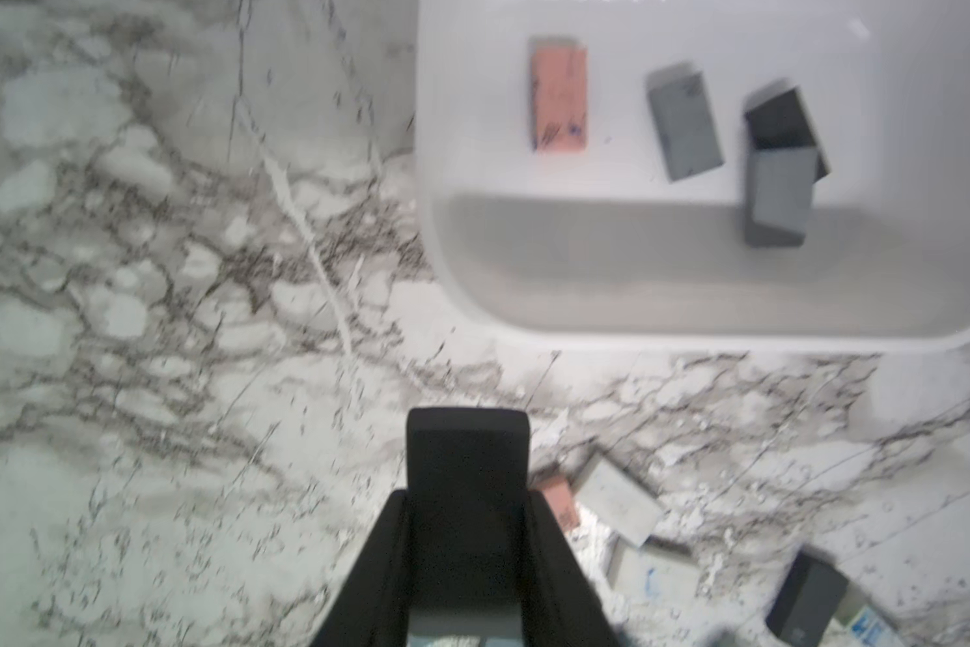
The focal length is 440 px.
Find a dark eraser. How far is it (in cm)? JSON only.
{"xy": [814, 586], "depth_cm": 23.1}
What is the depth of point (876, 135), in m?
0.218
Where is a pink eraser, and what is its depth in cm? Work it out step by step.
Position in the image: (558, 62)
Endpoints: (532, 97), (586, 96)
Span in pixels = √((586 − 532)² + (97 − 96)²) = 54 px
True span ≈ 2.5 cm
Distance = focal length × true span ÷ span in pixels = 440 × 2.5 ÷ 54 = 20.4 cm
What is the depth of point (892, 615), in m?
0.244
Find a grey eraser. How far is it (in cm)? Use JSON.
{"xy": [679, 100], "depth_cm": 20.5}
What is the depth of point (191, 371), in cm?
20.9
